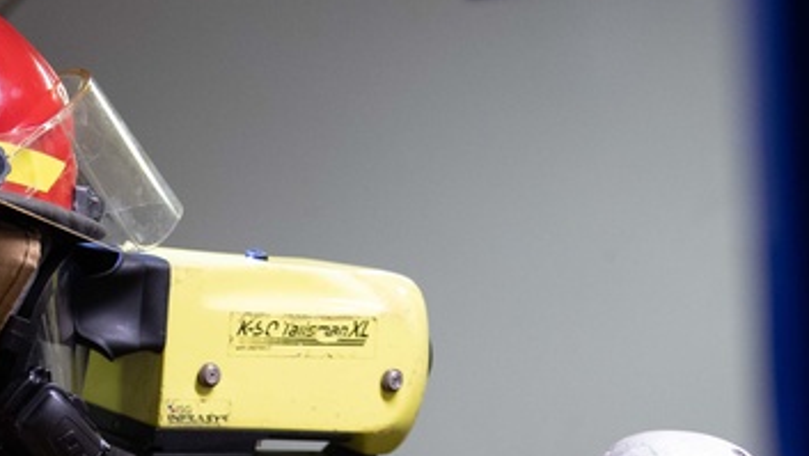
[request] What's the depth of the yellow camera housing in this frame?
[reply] 2.19 metres
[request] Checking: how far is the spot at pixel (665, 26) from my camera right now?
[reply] 2.91 metres
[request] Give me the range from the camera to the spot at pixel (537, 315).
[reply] 2.94 metres
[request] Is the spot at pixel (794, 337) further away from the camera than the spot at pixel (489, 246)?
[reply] No
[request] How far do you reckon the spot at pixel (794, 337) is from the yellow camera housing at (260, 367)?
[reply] 0.99 metres
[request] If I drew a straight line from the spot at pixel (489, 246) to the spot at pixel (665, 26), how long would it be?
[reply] 0.26 metres
